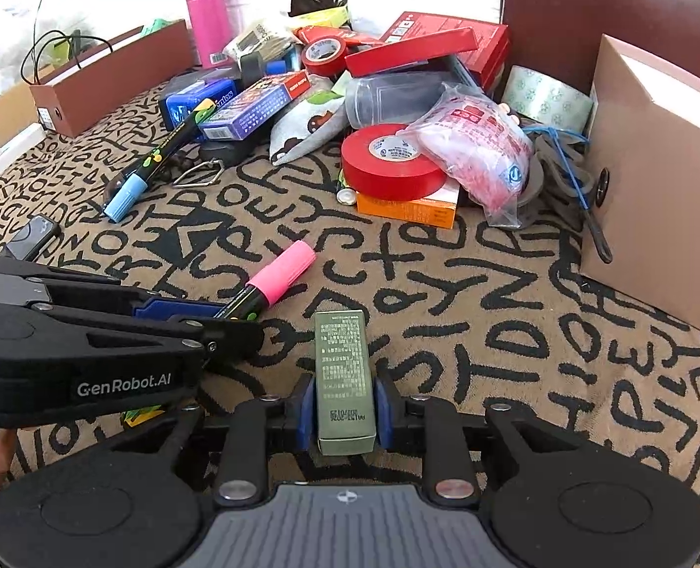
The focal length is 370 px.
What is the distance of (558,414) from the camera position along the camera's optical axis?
146 mm

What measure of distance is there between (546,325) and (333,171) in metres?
0.193

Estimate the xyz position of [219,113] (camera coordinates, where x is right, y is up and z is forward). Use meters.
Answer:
(-0.116, 0.153, 0.291)

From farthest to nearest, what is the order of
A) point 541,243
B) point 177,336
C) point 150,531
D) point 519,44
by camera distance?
point 519,44 > point 541,243 > point 177,336 > point 150,531

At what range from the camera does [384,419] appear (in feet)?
0.336

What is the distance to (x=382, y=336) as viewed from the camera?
184 millimetres

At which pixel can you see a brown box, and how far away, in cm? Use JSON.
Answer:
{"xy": [109, 82], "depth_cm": 45.4}

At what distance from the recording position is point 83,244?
0.820 ft

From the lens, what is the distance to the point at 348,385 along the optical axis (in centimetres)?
12.8

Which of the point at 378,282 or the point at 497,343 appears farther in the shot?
the point at 378,282

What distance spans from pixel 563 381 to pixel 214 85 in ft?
1.247

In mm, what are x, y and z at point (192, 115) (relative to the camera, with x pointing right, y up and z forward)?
(-141, 153, 286)

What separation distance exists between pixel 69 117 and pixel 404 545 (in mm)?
670

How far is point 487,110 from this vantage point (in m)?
0.233

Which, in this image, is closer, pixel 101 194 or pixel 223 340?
pixel 223 340

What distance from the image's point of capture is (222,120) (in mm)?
272

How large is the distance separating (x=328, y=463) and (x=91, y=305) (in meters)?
0.128

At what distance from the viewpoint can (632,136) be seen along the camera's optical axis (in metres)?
0.136

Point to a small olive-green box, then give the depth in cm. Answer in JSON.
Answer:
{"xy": [343, 363], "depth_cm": 13.5}
